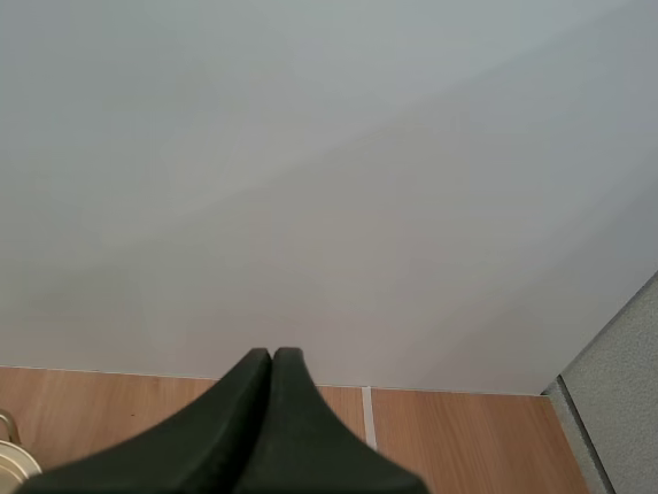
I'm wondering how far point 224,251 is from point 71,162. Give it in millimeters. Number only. 145
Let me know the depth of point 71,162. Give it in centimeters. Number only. 34.6
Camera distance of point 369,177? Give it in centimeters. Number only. 36.5
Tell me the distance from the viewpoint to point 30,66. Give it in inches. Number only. 11.5
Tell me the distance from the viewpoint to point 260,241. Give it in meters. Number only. 0.412
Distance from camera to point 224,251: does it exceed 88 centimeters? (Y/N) N
